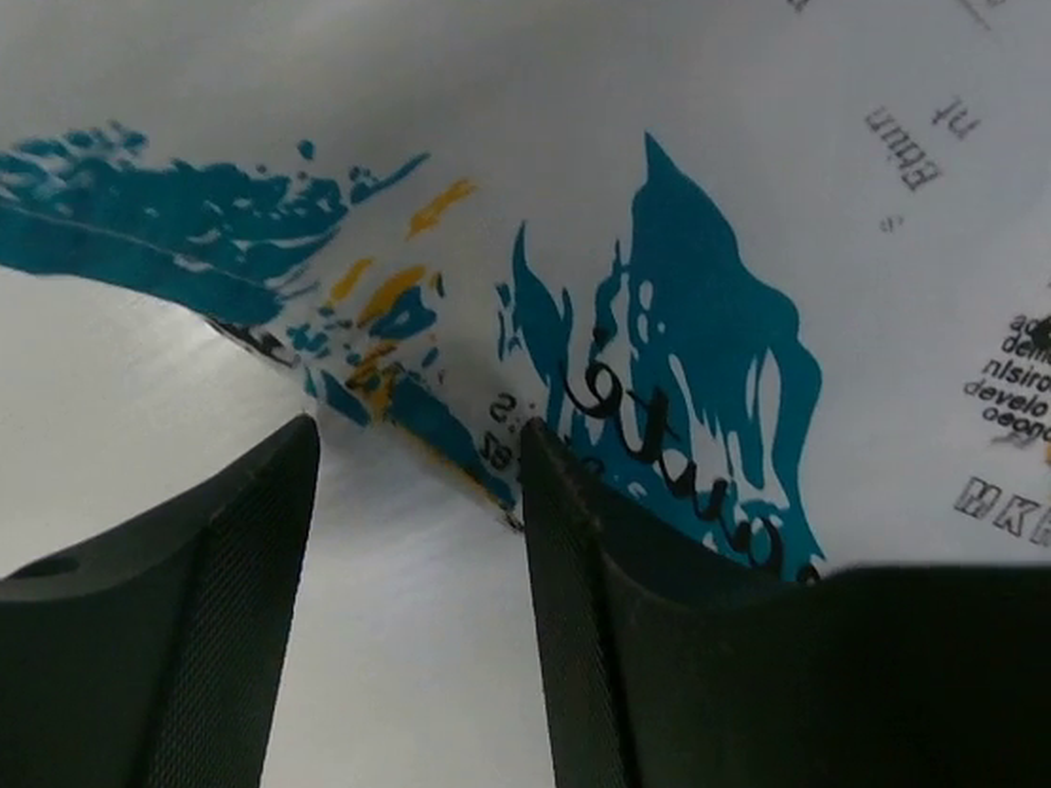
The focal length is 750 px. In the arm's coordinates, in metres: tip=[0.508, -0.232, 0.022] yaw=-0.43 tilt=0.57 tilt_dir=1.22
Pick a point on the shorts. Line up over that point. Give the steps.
Shorts: at (464, 434)
Going straight down, the gripper lands at: (415, 428)
Gap right in the picture ≈ 0.010 m
Gap up in the picture ≈ -0.002 m
Picture right, in the arm's axes = (cos(yaw), sin(yaw)) = (cos(-0.43), sin(-0.43)) = (0.909, -0.417)
Picture up, in the arm's axes = (-sin(yaw), cos(yaw)) = (0.417, 0.909)
Move = gap right · picture right + gap up · picture up = 0.010 · (0.909, -0.417) + (-0.002) · (0.417, 0.909) = (0.008, -0.006) m
New position = tip + move = (0.508, -0.232) + (0.008, -0.006) = (0.516, -0.238) m
Length of the move = √(0.008² + (-0.006)²) = 0.010 m
Lined up to begin with (within 0.02 m)? 0.010 < 0.02, so yes
